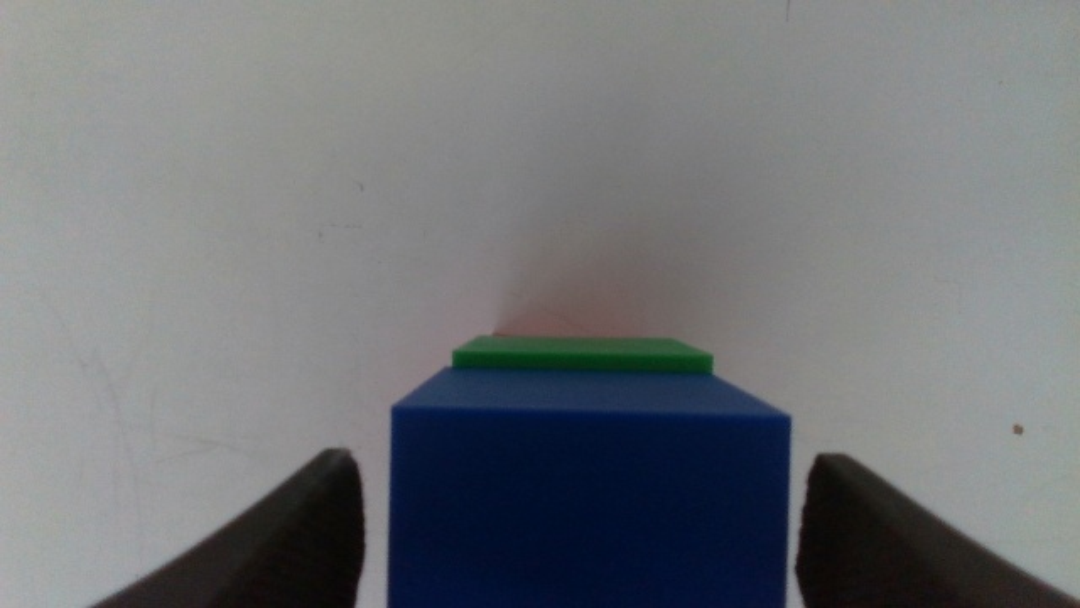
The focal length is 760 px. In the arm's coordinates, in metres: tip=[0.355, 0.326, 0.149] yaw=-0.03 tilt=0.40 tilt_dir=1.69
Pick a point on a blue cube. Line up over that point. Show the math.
Blue cube: pixel (589, 490)
Going straight down, the gripper lands at: (582, 506)
Gap right in the picture ≈ 0.002 m
Gap up in the picture ≈ 0.002 m
Picture right, in the arm's axes = (cos(yaw), sin(yaw)) = (cos(-0.03), sin(-0.03)) = (1.000, -0.030)
Picture up, in the arm's axes = (-sin(yaw), cos(yaw)) = (0.030, 1.000)
Move = gap right · picture right + gap up · picture up = 0.002 · (1.000, -0.030) + 0.002 · (0.030, 1.000) = (0.002, 0.002) m
Goal = tip + move = (0.355, 0.326) + (0.002, 0.002) = (0.357, 0.328) m
Length of the move = √(0.002² + 0.002²) = 0.003 m
Already lined up (within 0.02 m)? 0.003 < 0.02, so yes
